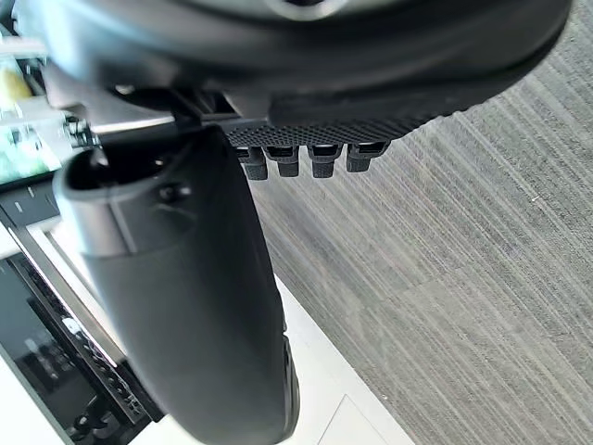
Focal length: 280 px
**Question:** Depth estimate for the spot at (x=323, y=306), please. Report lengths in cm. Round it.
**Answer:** approximately 108 cm

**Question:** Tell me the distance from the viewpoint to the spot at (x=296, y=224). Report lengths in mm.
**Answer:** approximately 1002 mm

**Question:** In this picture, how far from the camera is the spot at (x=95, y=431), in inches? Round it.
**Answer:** approximately 25 in

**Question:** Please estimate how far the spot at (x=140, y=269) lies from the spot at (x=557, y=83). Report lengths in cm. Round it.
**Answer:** approximately 69 cm

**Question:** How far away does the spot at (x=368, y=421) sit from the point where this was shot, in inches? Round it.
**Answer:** approximately 38 in

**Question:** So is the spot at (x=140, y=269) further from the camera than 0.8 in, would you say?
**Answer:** yes

